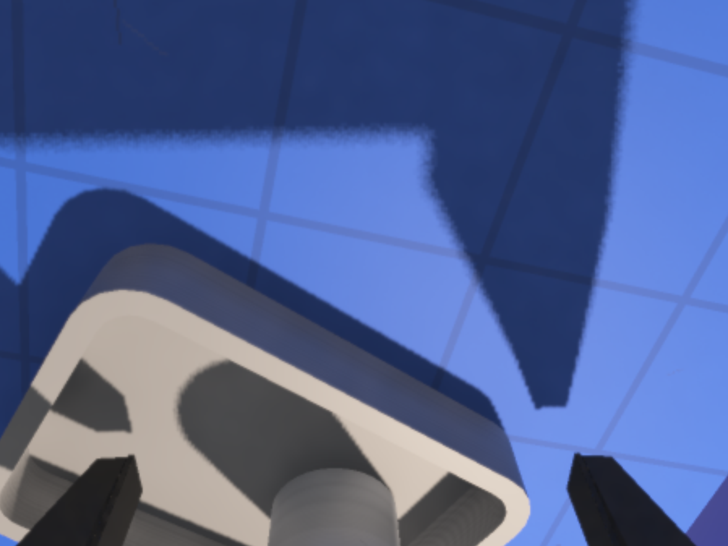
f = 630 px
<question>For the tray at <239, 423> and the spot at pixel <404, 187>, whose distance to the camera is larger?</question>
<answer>the tray at <239, 423></answer>
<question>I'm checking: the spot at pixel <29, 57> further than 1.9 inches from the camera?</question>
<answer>yes</answer>
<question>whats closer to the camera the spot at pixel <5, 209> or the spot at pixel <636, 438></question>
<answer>the spot at pixel <5, 209></answer>
